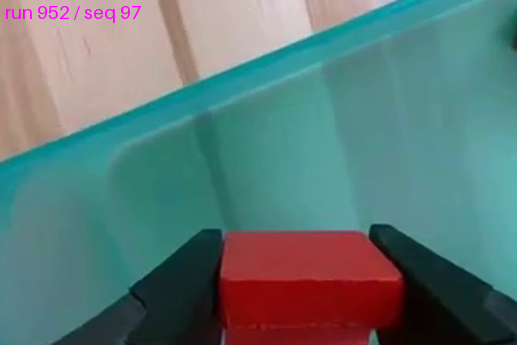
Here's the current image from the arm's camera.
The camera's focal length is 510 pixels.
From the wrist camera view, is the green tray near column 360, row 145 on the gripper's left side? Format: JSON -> {"answer": false}
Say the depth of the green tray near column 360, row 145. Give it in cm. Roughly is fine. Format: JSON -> {"answer_cm": 16}
